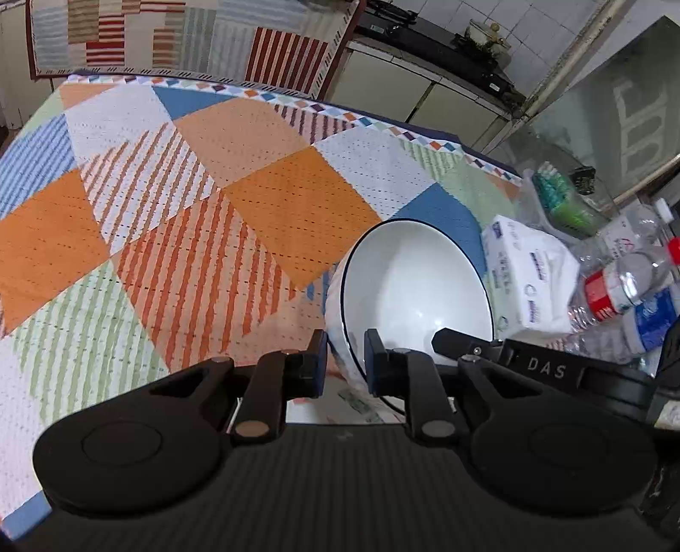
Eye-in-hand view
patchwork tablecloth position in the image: x=177, y=237
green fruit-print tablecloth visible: no
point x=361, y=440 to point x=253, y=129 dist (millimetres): 349
